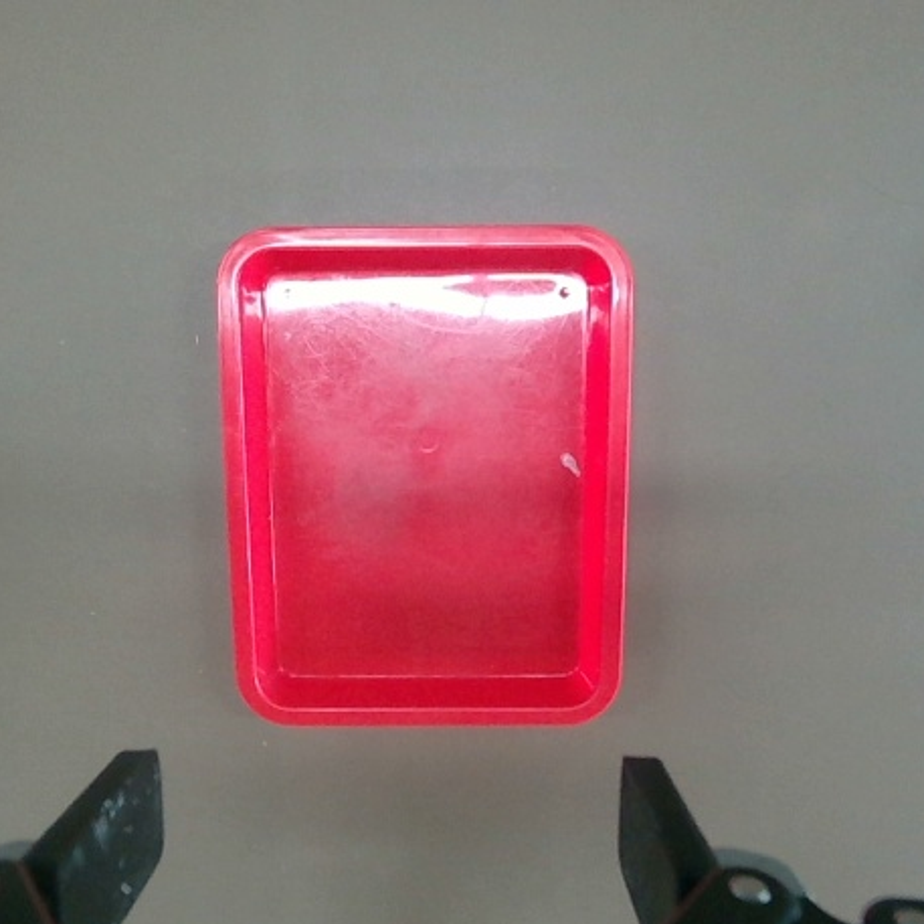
What's the forward offset of the tray at pixel (427, 476) from the fingertips along the tool axis? I need it in cm. Roughly is fine.
39 cm.

Teleop question: on the wrist feed, do I drive up or down to aim at the tray at pixel (427, 476)?
Up.

